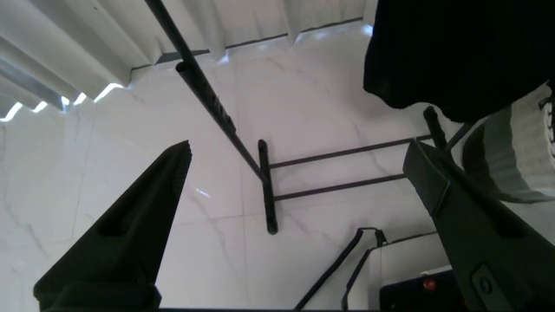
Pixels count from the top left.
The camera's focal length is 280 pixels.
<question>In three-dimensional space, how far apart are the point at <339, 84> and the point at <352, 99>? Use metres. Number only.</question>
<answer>0.10</answer>
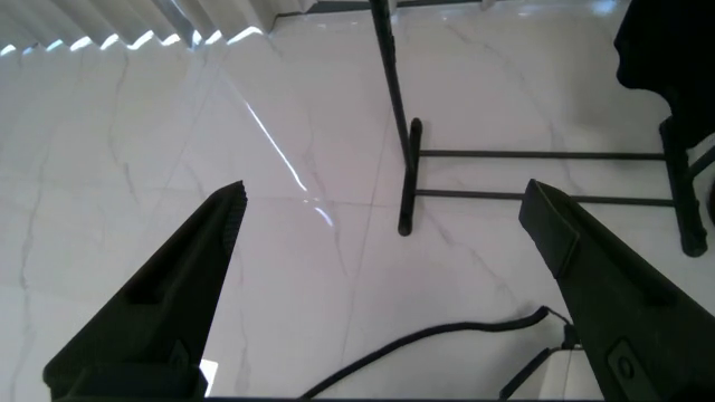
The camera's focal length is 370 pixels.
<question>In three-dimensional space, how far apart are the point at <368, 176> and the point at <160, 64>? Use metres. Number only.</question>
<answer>1.21</answer>
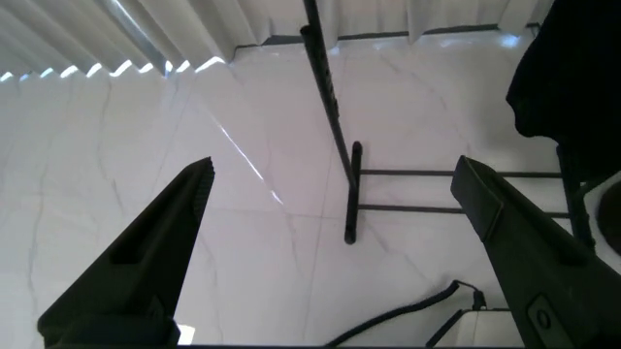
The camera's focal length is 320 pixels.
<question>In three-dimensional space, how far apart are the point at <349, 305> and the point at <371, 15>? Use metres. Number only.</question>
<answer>1.23</answer>
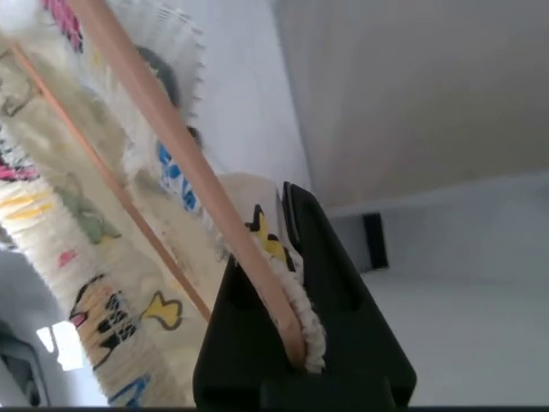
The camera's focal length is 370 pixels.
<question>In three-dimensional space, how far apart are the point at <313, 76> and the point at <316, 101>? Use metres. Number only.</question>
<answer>0.08</answer>
